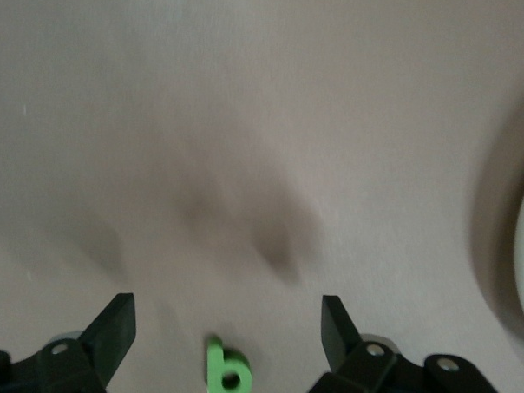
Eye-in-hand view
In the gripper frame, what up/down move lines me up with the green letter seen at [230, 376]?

It's 43mm down.

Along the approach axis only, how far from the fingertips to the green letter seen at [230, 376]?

17mm in the pointing direction.

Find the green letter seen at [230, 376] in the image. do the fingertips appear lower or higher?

In the image, the fingertips appear higher than the green letter seen at [230, 376].

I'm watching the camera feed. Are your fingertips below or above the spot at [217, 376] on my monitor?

In the camera image, the fingertips are above the spot at [217, 376].

